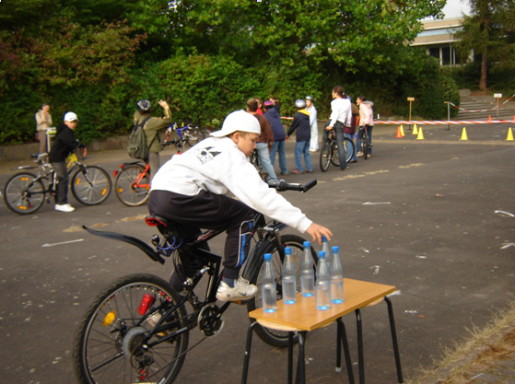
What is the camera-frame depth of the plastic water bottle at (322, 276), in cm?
324.4
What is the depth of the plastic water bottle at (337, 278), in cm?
330.9
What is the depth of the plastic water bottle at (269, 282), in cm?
332.6
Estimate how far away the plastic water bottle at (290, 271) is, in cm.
338.1
